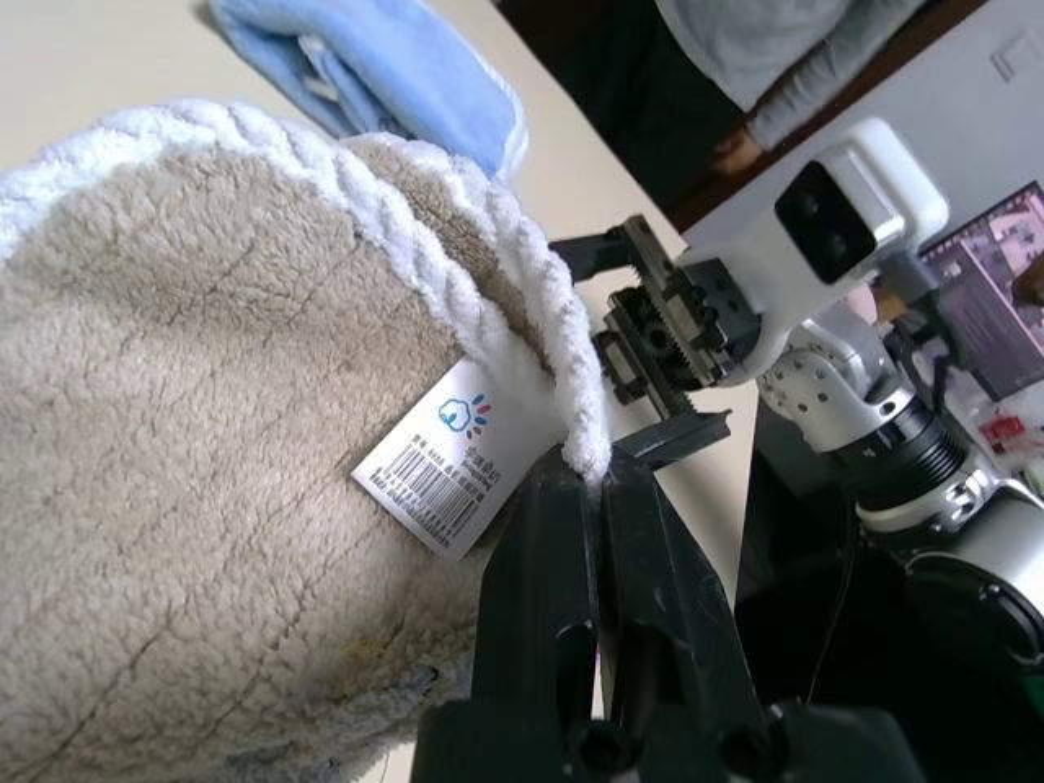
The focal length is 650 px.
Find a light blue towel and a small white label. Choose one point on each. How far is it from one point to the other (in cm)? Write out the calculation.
Light blue towel: at (367, 66), depth: about 32.9 cm
Small white label: at (444, 472), depth: about 15.8 cm
Difference in the image plane: about 19.9 cm
Depth difference = 32.9 - 15.8 = 17.1 cm
Total distance = sqrt(difference in the image plane^2 + depth difference^2) = sqrt(19.9^2 + 17.1^2) = 26.2 cm
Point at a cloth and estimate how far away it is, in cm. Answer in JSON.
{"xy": [237, 292], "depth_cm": 15.9}
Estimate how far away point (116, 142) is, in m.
0.157
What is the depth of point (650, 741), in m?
0.077
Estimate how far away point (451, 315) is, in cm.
16.7
